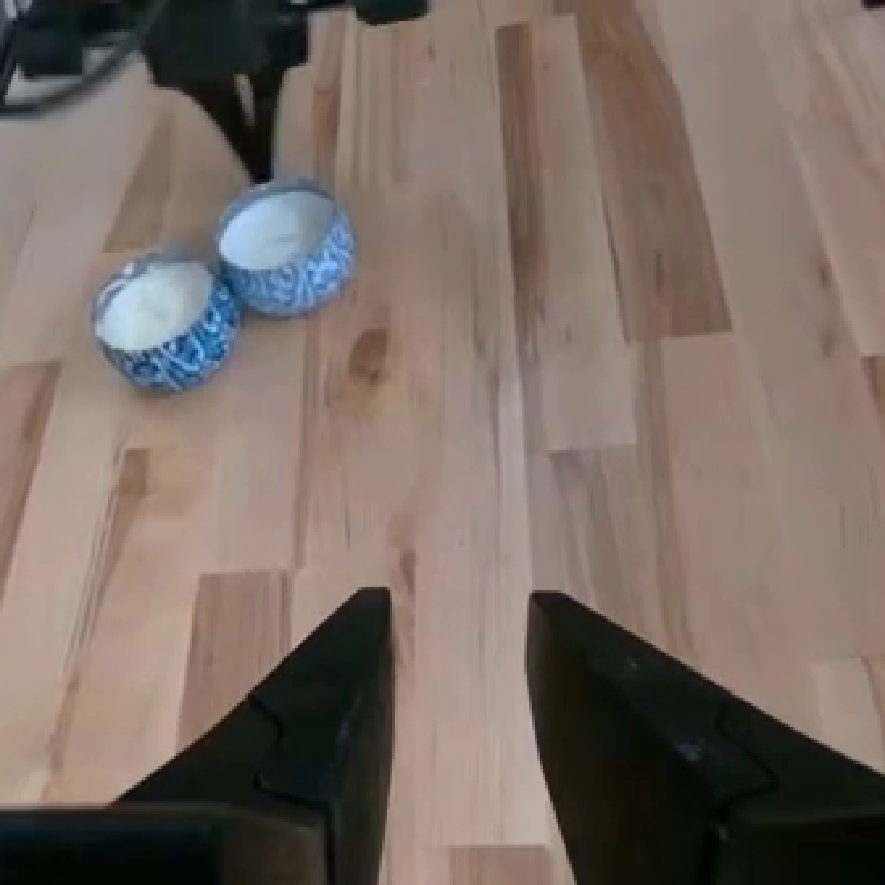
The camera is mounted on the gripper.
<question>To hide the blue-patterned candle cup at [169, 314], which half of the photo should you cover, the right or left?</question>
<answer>left</answer>
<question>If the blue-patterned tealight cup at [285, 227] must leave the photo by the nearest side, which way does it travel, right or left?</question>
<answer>left</answer>
